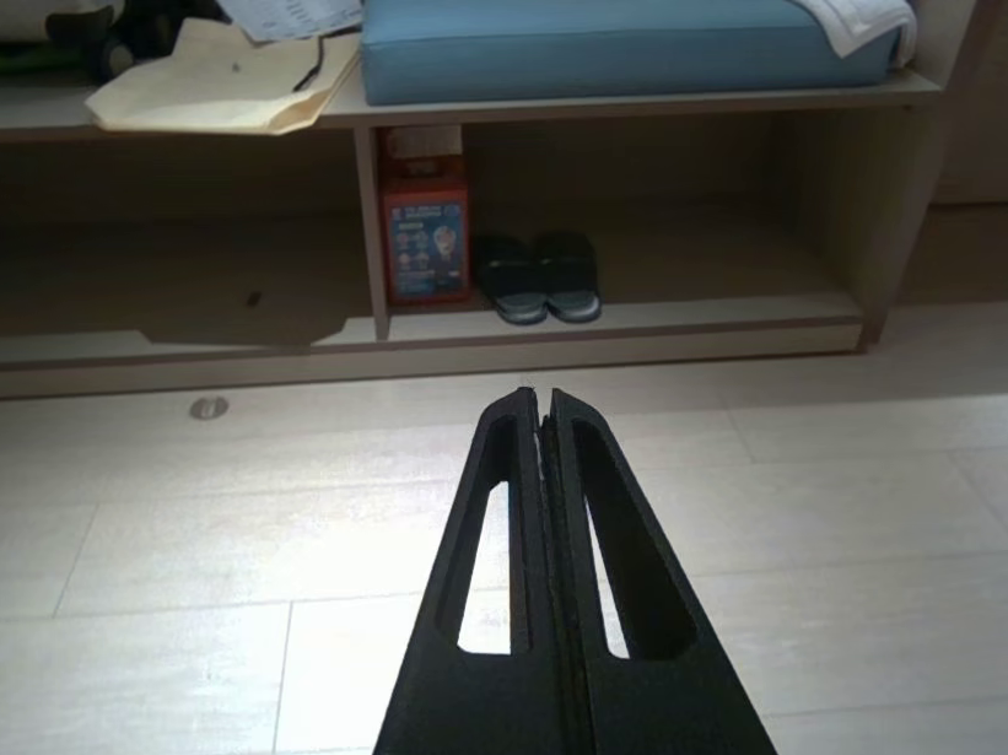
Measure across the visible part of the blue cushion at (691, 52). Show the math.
Real size ~ 70.2 cm
Edges: (362, 52), (890, 52)
Size in pixels = 890 - 362 = 528 px
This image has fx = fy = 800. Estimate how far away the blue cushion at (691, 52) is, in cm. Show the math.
Distance from the camera = focal length * real size / size in pixels = 800 * 70.2 / 528 = 106.4 cm
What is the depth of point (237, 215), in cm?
159.1
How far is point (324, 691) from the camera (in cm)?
87.8
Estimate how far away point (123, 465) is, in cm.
116.5
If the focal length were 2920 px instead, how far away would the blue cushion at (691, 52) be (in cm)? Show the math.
Distance from the camera = focal length * real size / size in pixels = 2920 * 70.2 / 528 = 388.2 cm
